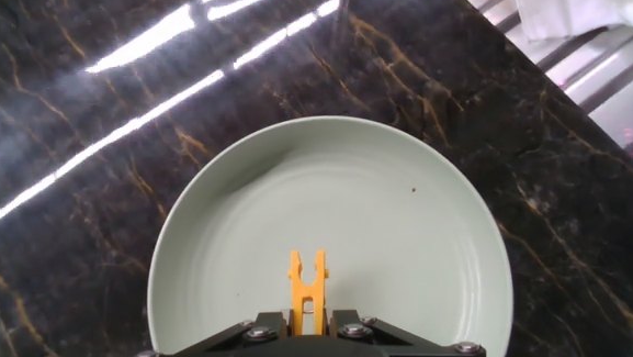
What's the spatial distance between the round pale green plate at (422, 241) and the spot at (138, 201), in cm? Roughly is fine. Return JSON. Answer: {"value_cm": 18}
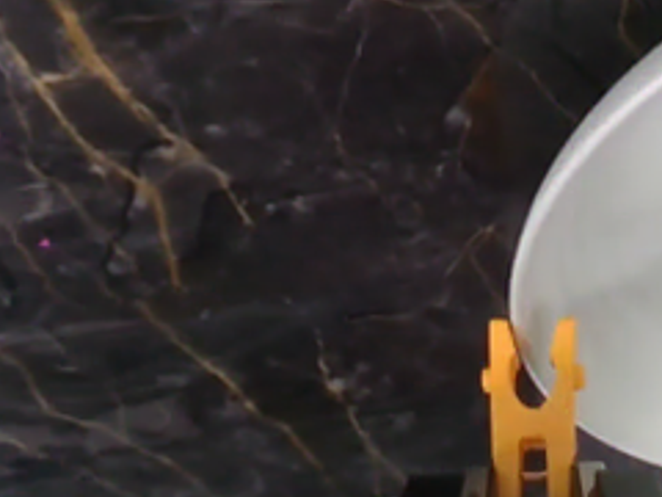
What's the spatial distance between the spot at (401, 31) and the spot at (164, 45), in cm? Roughly is fine. Return JSON. Answer: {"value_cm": 5}
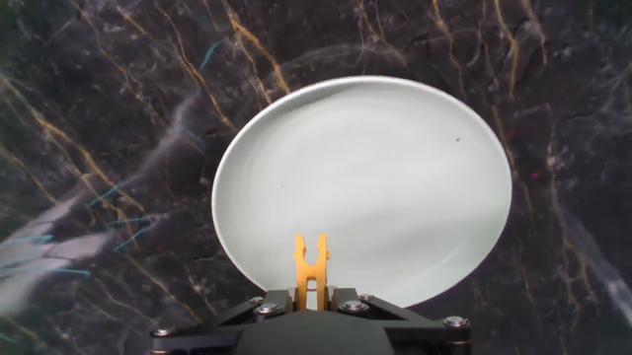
What's the spatial distance between the pale green plate at (396, 169) and the spot at (29, 175), in cm? Roughly is fine. Return JSON. Answer: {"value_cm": 26}
